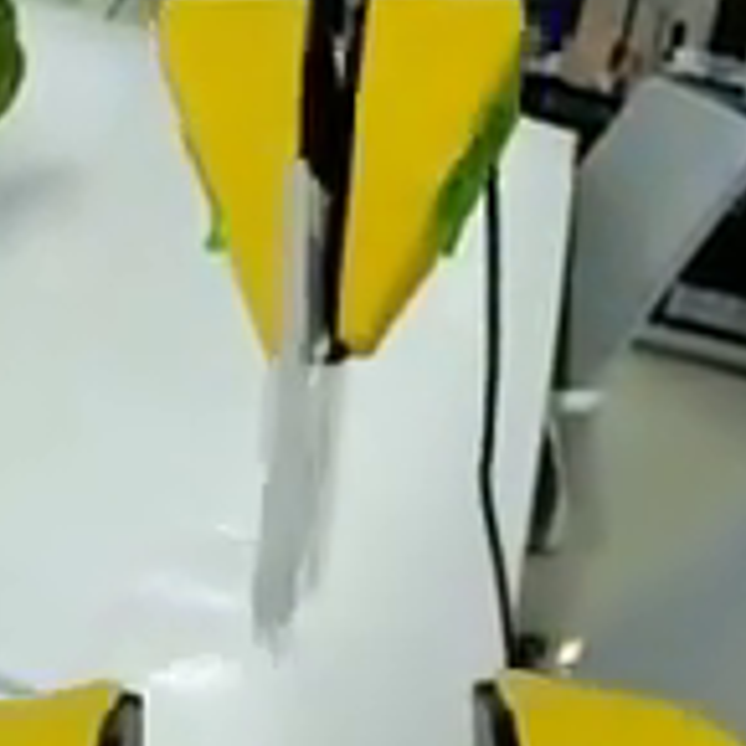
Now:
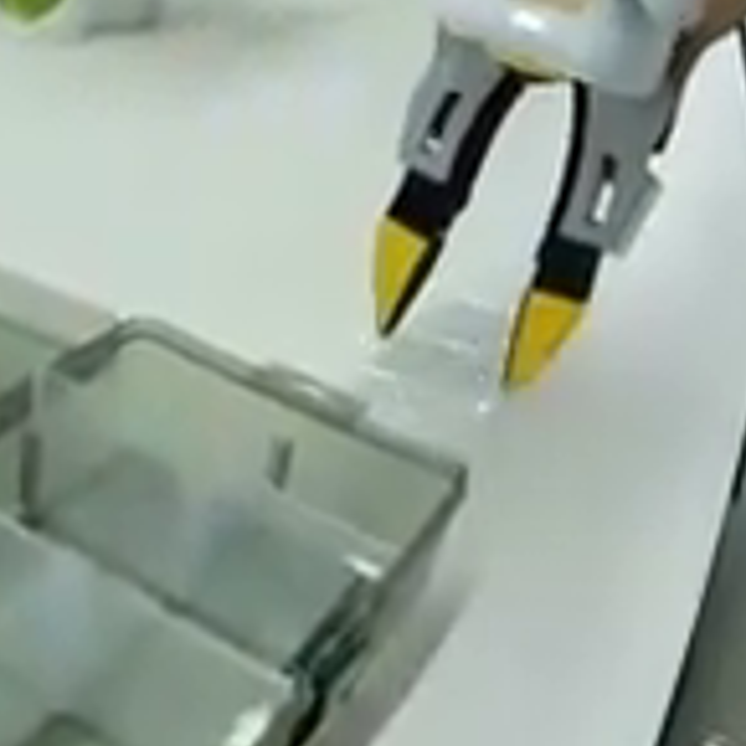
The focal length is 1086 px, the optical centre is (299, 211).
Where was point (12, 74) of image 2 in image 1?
out of view
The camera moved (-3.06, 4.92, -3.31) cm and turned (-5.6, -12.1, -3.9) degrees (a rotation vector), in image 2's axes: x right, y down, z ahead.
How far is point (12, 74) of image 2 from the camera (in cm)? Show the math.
Same point in image 1: out of view, so can't triangulate
Estimated depth ≈ 66.7 cm
